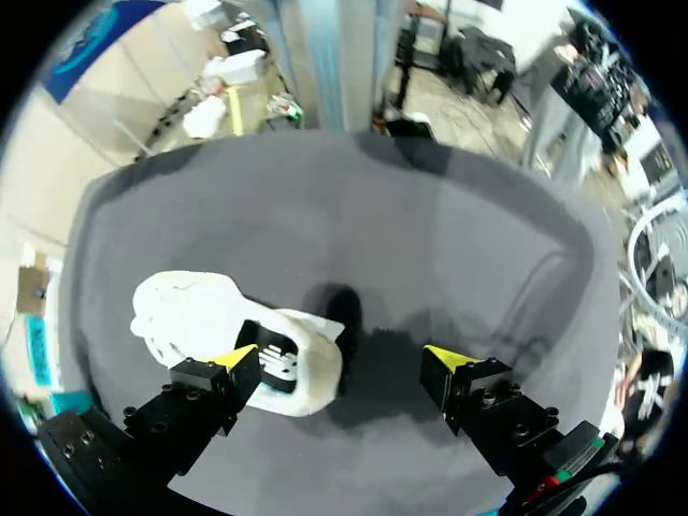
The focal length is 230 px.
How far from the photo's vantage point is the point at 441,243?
0.264 m

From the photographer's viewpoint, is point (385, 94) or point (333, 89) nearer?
point (333, 89)

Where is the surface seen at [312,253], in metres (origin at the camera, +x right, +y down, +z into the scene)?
(-0.036, -0.011, 0.268)

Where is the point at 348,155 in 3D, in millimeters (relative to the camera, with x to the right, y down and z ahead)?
(9, -153, 299)

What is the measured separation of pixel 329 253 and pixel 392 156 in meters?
0.169

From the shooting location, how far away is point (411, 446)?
0.669 ft

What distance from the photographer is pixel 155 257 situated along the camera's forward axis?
0.279 m

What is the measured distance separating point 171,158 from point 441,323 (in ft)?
1.794

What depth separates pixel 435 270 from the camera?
0.257 metres

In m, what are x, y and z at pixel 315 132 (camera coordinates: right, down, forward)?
(-0.042, -0.204, 0.313)

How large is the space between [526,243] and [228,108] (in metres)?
2.131

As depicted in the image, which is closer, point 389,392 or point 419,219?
point 389,392

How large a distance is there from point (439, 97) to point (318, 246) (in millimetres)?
1890

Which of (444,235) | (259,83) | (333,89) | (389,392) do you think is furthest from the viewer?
(259,83)

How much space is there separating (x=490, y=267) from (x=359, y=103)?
58.5cm

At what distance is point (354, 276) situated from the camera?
0.259 meters

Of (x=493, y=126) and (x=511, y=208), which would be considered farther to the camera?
(x=493, y=126)

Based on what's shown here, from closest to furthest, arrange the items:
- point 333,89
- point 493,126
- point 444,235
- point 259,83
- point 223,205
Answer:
1. point 444,235
2. point 223,205
3. point 333,89
4. point 493,126
5. point 259,83

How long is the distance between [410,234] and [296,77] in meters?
0.585

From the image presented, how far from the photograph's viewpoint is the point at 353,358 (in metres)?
0.238

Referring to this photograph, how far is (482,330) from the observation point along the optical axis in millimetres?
236

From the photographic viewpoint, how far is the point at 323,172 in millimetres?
294

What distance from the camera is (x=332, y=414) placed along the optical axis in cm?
22.1
